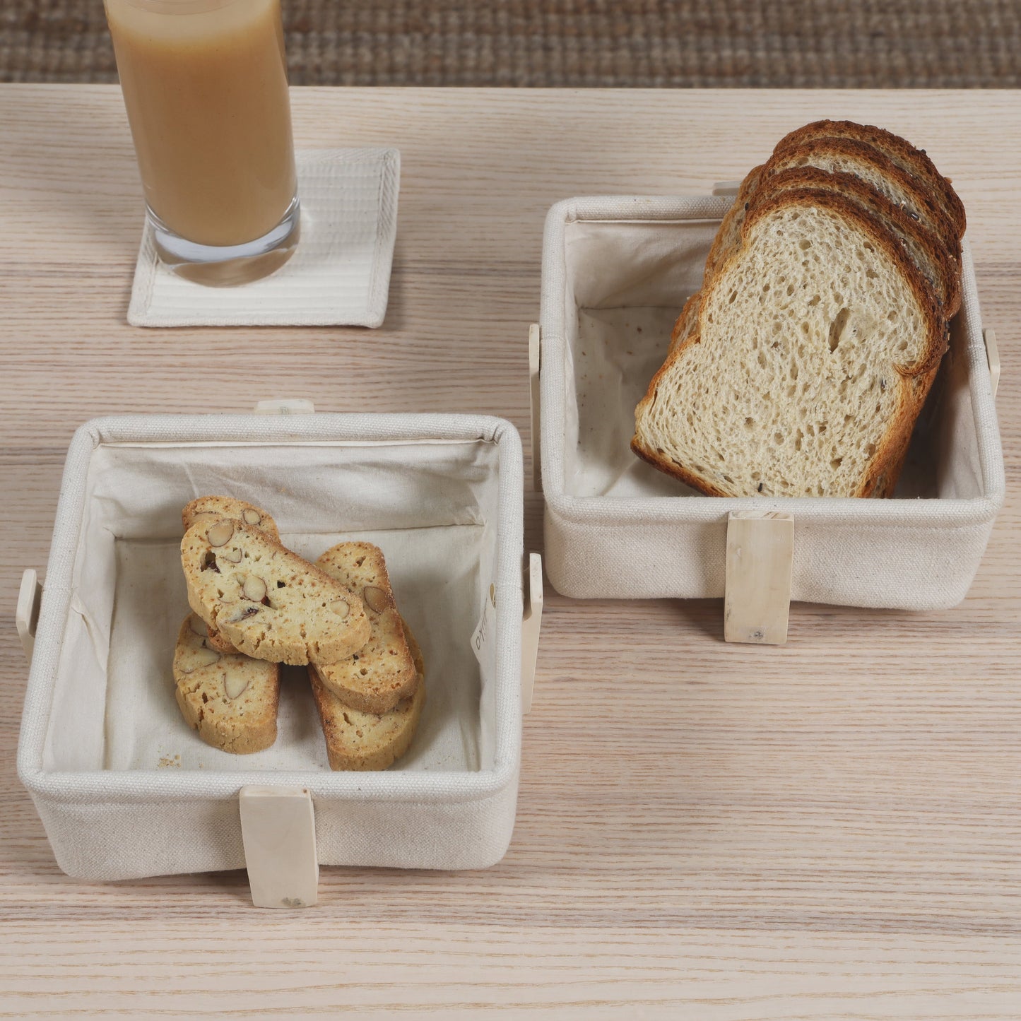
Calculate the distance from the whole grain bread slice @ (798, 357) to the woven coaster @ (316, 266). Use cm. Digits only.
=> 21.4
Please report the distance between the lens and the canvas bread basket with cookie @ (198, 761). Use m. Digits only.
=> 0.721
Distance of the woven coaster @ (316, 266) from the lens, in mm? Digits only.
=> 885
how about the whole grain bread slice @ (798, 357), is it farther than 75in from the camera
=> no
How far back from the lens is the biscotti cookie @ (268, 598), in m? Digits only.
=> 0.720
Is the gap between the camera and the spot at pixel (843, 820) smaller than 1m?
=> yes
